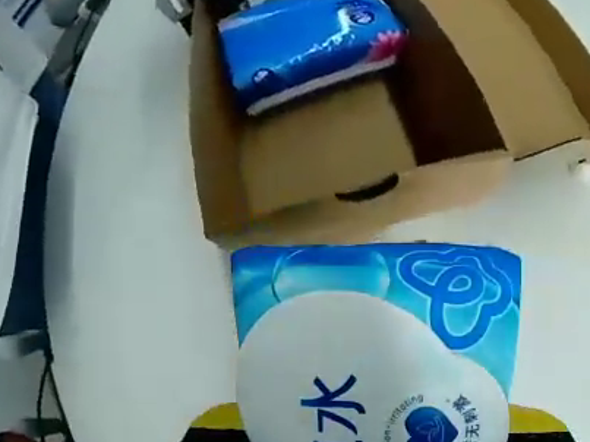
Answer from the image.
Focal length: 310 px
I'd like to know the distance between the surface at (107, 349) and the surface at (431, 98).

Roughly 33.8 cm

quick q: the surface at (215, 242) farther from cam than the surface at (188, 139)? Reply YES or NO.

NO

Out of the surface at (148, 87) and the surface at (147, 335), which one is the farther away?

The surface at (148, 87)

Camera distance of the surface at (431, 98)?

Roughly 19.0 cm

